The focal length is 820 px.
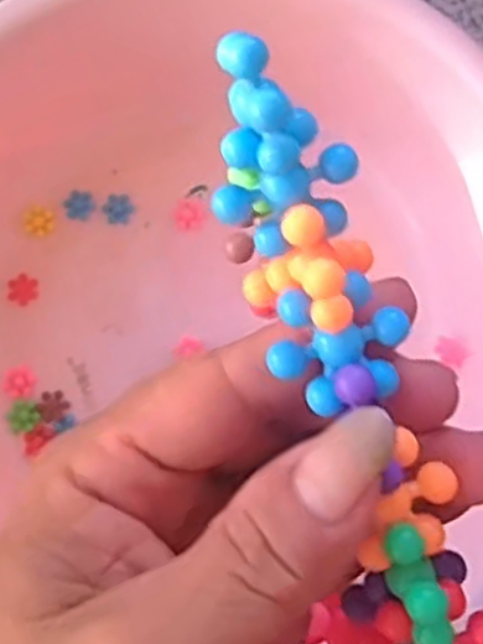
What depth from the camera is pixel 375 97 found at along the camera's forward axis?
2.032 feet

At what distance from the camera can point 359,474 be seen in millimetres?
149

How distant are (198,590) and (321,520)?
0.024 metres

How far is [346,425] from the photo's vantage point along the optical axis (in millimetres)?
151

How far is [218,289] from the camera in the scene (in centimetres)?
73.5

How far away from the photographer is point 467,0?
2.340 feet

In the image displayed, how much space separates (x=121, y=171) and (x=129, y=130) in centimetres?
3.8

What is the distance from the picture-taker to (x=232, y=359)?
0.543 ft

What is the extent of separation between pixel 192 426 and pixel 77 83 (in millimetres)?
489

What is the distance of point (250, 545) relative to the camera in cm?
14.8

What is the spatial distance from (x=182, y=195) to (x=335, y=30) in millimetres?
193

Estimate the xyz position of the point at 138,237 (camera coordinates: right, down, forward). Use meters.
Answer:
(-0.089, -0.074, 0.701)

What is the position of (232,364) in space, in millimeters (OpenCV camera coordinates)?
(-2, 8, 165)

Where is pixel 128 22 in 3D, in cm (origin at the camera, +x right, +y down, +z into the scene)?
(-8.2, -21.7, 57.2)

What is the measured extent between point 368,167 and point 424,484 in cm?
52.2

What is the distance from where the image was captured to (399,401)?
16.6 cm

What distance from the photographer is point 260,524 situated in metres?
0.150
